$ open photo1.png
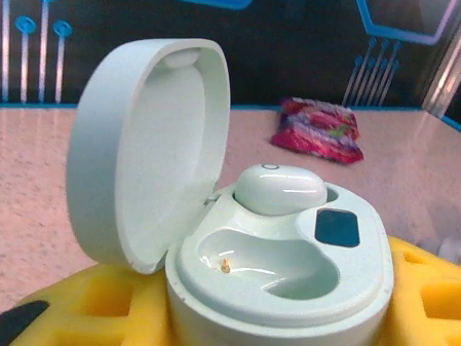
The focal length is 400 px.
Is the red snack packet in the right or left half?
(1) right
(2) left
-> 1
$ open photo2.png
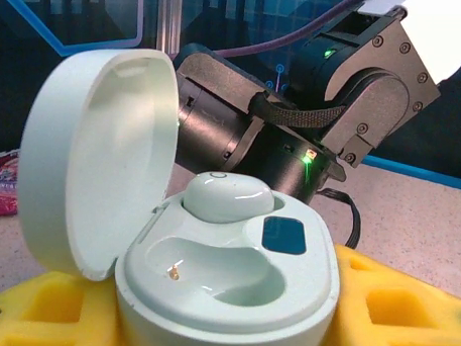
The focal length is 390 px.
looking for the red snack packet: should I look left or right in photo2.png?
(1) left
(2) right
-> 1
